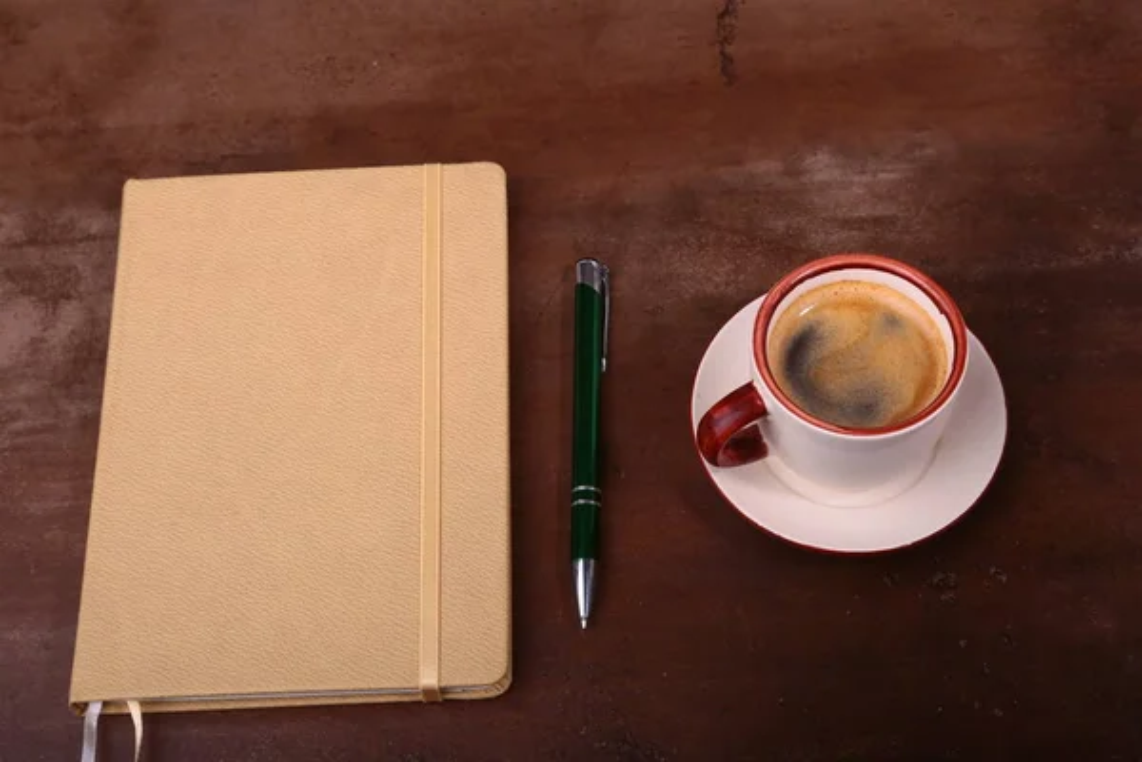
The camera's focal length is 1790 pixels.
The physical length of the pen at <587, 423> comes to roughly 12.8 centimeters.
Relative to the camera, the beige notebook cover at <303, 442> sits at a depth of 62.4 centimeters.
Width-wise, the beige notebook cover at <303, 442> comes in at 14.1 centimeters.
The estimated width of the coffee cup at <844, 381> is 7.3 centimeters.
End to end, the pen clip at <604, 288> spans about 4.1 centimeters.
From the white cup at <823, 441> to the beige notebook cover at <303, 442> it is 18.4 centimeters.
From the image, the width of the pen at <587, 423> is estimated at 0.9 centimeters.
